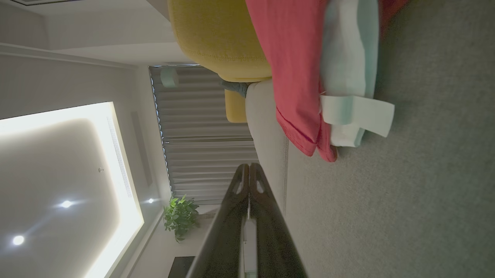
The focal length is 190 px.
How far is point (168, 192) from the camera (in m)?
4.402
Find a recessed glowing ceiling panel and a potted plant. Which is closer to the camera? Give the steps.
Recessed glowing ceiling panel: pixel (65, 165), depth: about 215.1 cm
Potted plant: pixel (178, 216), depth: about 352.4 cm
Compare the depths: 215.1 < 352.4
Answer: recessed glowing ceiling panel
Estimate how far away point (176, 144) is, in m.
4.034
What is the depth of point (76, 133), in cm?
228.8
